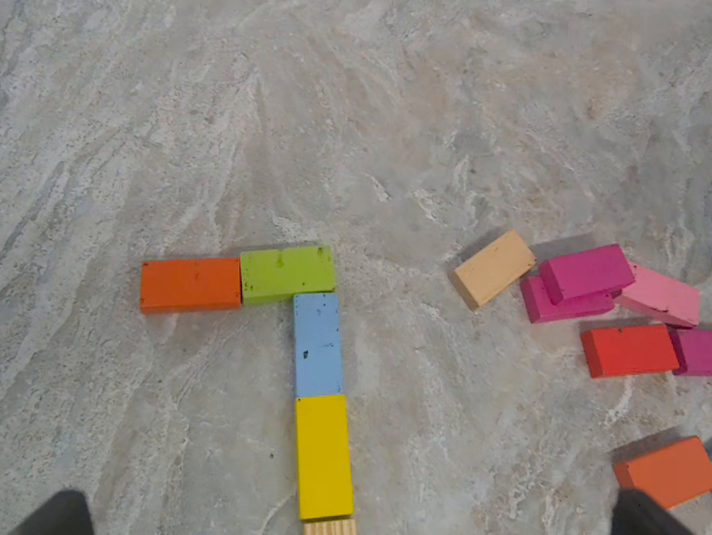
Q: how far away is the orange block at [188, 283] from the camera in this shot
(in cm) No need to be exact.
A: Roughly 35 cm
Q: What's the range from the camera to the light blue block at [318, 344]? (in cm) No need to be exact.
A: Roughly 35 cm
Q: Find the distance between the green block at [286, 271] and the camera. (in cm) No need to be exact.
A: Roughly 36 cm
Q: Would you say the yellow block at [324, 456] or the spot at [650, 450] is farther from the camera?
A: The spot at [650, 450]
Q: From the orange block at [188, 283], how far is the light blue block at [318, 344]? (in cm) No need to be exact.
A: Roughly 9 cm
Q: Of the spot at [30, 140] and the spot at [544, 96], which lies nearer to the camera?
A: The spot at [30, 140]
